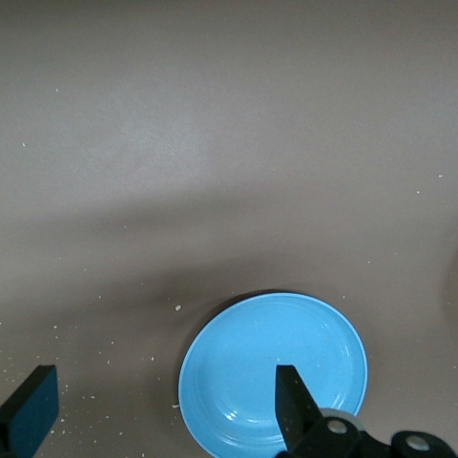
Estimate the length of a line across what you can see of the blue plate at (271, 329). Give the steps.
Actual size ≈ 19.9 cm
Opposite edges: (183, 418), (353, 328)
Apparent size = √((353 − 183)² + (418 − 328)²) = 192 px
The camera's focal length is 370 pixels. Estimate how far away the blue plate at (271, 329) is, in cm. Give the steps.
Depth = focal length × actual size ÷ apparent size = 370 × 19.9 ÷ 192 = 38.3 cm
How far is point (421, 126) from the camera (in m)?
0.38
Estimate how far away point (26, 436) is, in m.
0.12
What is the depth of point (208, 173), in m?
0.36
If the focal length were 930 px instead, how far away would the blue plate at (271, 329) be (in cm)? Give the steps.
Depth = focal length × actual size ÷ apparent size = 930 × 19.9 ÷ 192 = 96.4 cm
